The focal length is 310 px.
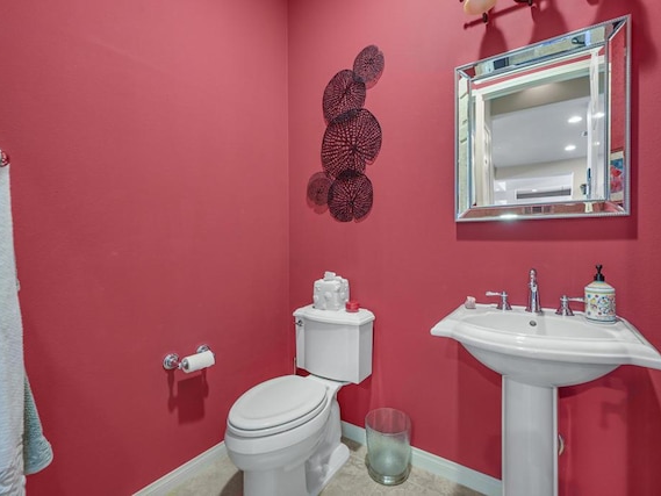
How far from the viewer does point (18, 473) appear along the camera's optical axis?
0.82m

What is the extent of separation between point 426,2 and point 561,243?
1.21 m

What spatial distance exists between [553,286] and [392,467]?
1.08 m

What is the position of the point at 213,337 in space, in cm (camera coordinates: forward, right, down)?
(153, -56, 43)

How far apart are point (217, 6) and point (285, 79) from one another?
463 mm

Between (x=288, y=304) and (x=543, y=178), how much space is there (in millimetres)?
1442

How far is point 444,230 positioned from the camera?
4.47 ft

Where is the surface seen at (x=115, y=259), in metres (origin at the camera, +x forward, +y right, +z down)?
(1.23, -0.81, 0.04)

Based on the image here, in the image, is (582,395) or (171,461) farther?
(171,461)

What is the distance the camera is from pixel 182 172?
4.62ft

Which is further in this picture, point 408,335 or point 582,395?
point 408,335

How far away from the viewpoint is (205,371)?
1.50m

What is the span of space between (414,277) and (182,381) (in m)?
1.15

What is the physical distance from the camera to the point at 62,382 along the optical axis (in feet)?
3.67

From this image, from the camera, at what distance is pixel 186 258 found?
4.68 feet

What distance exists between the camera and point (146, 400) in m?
1.32

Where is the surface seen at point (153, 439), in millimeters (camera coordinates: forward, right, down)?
(1341, -732, 801)

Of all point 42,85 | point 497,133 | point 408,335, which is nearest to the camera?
point 42,85

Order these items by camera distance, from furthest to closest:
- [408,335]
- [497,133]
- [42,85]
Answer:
[408,335]
[497,133]
[42,85]

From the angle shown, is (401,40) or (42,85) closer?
(42,85)

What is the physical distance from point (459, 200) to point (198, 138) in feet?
3.95

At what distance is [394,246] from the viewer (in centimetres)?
150

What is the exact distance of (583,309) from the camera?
1078mm
